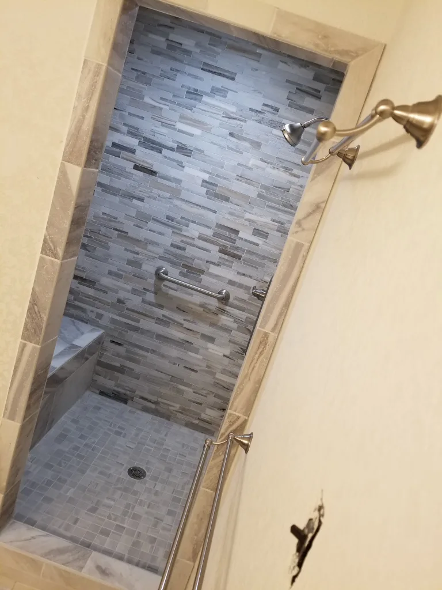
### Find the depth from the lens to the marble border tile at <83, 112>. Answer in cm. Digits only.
222.0

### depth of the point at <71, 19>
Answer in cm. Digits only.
218.9

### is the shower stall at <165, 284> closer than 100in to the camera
no

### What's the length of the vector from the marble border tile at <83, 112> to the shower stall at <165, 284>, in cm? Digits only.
124.4

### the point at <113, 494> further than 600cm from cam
no

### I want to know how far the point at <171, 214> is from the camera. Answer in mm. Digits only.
3246

